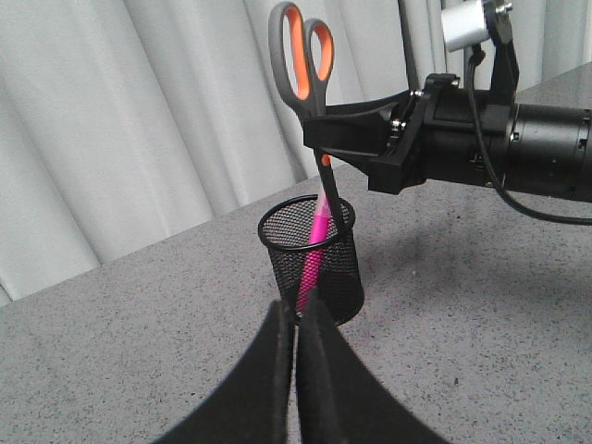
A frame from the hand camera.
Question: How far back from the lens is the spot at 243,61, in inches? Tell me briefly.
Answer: It's about 22.8 in away.

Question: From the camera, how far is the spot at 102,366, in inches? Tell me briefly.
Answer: Looks like 16.9 in.

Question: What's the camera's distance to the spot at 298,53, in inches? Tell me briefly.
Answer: Approximately 11.7 in.

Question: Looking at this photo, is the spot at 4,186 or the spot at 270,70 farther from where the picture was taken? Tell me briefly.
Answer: the spot at 270,70

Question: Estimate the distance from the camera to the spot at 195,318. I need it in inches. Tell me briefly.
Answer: Roughly 18.2 in.

